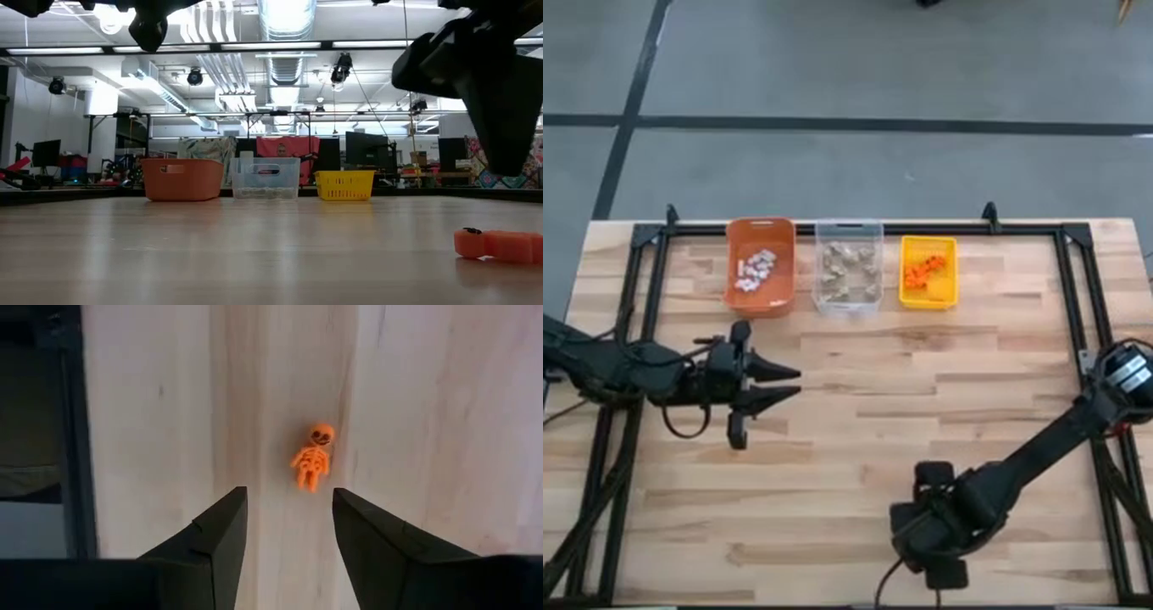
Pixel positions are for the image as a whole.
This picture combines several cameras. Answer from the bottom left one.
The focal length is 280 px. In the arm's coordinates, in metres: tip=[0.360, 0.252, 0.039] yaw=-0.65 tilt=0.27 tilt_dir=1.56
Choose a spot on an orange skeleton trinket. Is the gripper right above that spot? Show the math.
Orange skeleton trinket: pixel (313, 459)
Going straight down, the gripper lands at: (301, 484)
Error right in the picture ≈ 0.006 m
Error up in the picture ≈ 0.013 m
Picture right, in the arm's axes = (cos(yaw), sin(yaw)) = (cos(-0.65), sin(-0.65)) = (0.796, -0.605)
Picture up, in the arm's axes = (-sin(yaw), cos(yaw)) = (0.605, 0.796)
Move = error right × picture right + error up × picture up = 0.006 × (0.796, -0.605) + 0.013 × (0.605, 0.796) = (0.013, 0.007) m
New position = tip + move = (0.360, 0.252) + (0.013, 0.007) = (0.373, 0.259) m
Length of the move = √(0.013² + 0.007²) = 0.015 m
Lined up (within 0.02 m)? 0.015 < 0.02, so yes
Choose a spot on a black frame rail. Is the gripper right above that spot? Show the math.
Black frame rail: pixel (72, 433)
Going straight down, the gripper lands at: (301, 484)
Error right in the picture ≈ -0.124 m
Error up in the picture ≈ 0.025 m
Picture right, in the arm's axes = (cos(yaw), sin(yaw)) = (cos(-0.65), sin(-0.65)) = (0.796, -0.605)
Picture up, in the arm's axes = (-sin(yaw), cos(yaw)) = (0.605, 0.796)
Move = error right × picture right + error up × picture up = -0.124 × (0.796, -0.605) + 0.025 × (0.605, 0.796) = (-0.084, 0.095) m
New position = tip + move = (0.360, 0.252) + (-0.084, 0.095) = (0.276, 0.347) m
Length of the move = √((-0.084)² + 0.095²) = 0.127 m
Lined up (within 0.02 m)? 0.127 ≥ 0.02, so no
